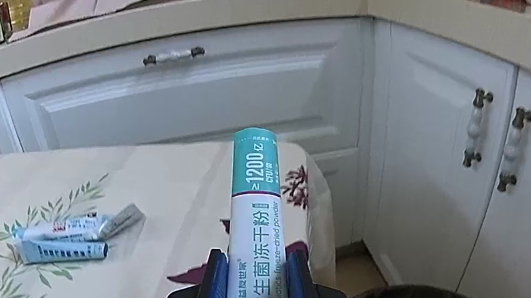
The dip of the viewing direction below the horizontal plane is 27 degrees.
